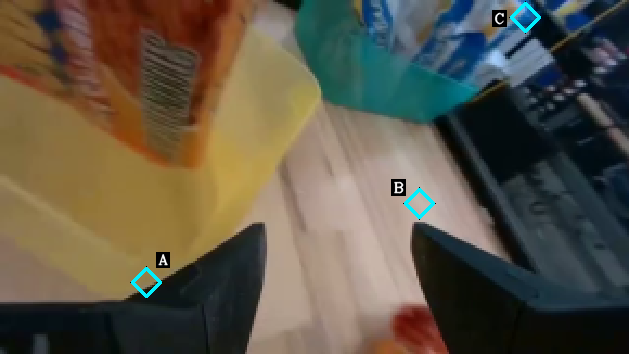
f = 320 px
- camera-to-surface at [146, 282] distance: 13.5 centimeters
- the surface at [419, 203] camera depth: 28.5 centimeters
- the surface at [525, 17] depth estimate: 29.0 centimeters
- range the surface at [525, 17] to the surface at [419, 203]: 19.7 centimeters
